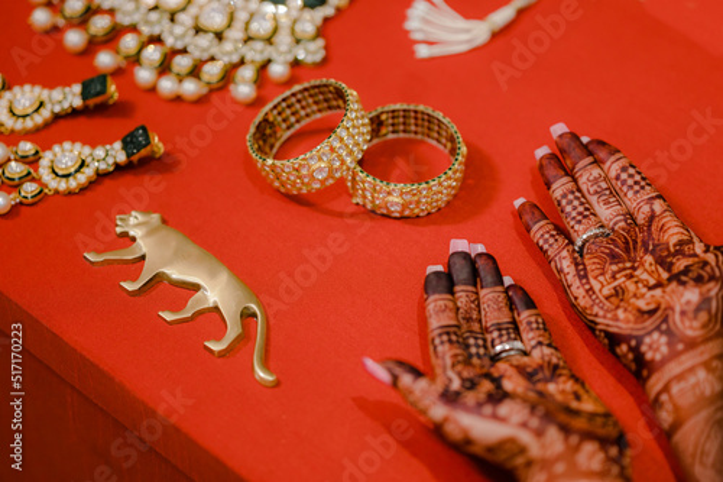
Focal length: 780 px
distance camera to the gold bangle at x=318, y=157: 0.41 meters.
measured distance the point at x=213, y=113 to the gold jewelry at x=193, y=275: 0.13 meters.
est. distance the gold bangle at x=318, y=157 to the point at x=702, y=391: 0.22 meters.
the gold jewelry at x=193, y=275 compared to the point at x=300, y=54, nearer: The gold jewelry at x=193, y=275.
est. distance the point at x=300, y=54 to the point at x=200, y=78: 0.07 meters.
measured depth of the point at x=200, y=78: 0.51 meters.
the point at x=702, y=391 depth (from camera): 0.33 meters.
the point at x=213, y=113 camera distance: 0.50 meters.
